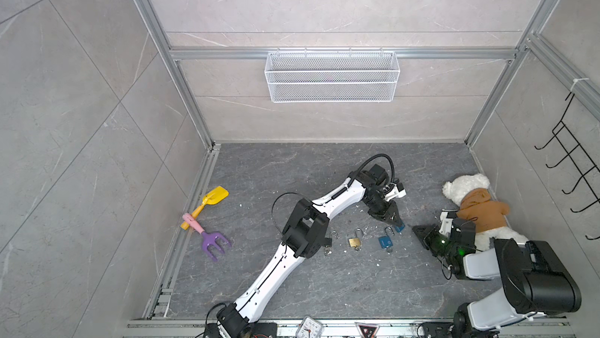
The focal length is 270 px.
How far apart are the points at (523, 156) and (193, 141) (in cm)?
126.6
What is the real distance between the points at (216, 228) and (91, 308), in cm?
38.0
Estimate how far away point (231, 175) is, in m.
1.12
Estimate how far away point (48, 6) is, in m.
0.55
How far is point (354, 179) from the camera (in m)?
0.80
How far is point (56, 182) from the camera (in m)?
0.57
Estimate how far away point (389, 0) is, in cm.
82.0
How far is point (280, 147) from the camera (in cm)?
121.5
